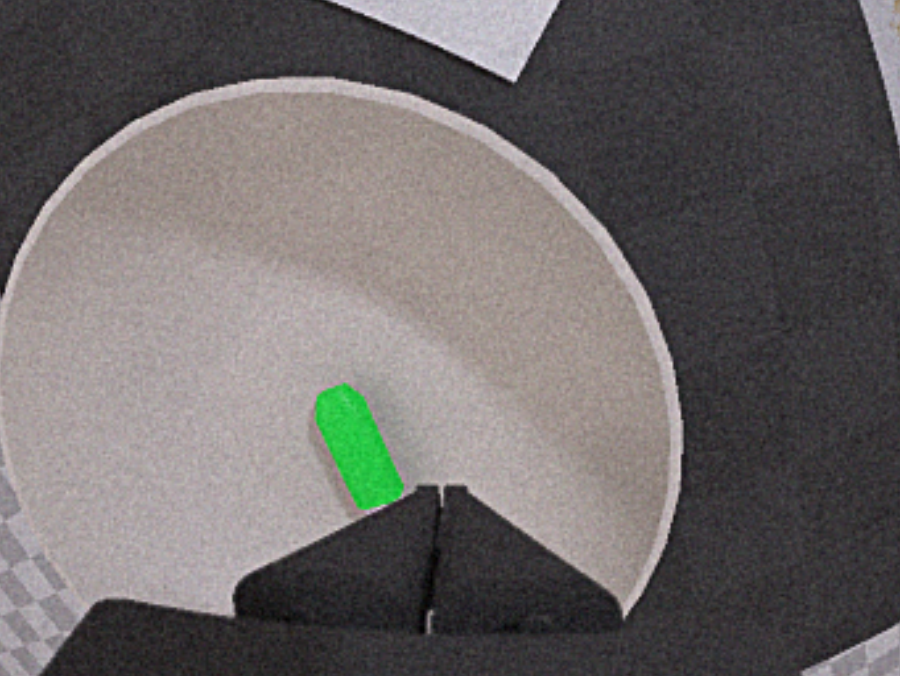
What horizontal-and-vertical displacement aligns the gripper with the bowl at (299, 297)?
Left 0.048 metres; up 0.037 metres.
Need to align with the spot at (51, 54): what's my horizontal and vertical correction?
Left 0.144 metres; up 0.127 metres.
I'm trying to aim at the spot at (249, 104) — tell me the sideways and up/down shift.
Left 0.042 metres; up 0.090 metres.
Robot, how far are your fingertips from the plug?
0.054 metres.
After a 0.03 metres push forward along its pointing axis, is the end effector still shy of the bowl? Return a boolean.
True
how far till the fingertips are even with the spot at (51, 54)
0.064 metres.
